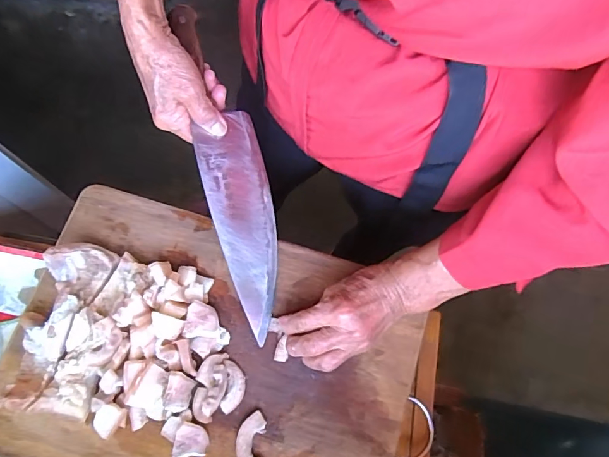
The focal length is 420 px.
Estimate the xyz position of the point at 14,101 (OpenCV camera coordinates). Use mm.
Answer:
(-926, -406, 1284)

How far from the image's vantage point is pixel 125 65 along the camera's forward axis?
1.22 m

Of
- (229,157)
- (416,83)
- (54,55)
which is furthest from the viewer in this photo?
(54,55)

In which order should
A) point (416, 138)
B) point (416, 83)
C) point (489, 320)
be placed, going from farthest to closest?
1. point (489, 320)
2. point (416, 138)
3. point (416, 83)

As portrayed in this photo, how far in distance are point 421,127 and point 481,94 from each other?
0.04 m

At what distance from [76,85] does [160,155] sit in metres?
0.41

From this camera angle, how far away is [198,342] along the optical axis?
41.3 centimetres

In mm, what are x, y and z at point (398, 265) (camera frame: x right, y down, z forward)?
(85, 33, 394)

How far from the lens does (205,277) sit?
1.429 feet

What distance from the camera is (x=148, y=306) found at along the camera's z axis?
15.97 inches

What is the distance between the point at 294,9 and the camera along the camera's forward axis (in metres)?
0.32

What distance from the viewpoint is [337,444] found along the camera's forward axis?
0.40 metres

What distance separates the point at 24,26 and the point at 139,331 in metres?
1.42

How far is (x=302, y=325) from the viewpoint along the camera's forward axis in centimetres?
38.8

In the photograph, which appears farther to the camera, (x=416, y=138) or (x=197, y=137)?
(x=197, y=137)

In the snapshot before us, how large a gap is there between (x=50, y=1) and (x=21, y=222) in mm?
1097

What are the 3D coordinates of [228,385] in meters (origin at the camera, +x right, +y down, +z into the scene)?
(-0.074, 0.152, 0.405)

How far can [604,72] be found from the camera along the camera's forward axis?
0.717 feet

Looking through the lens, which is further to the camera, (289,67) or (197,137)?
(197,137)

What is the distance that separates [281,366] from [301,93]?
0.846ft

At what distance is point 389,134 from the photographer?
339mm

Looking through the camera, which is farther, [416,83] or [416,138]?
[416,138]

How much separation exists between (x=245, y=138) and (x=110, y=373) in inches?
10.41
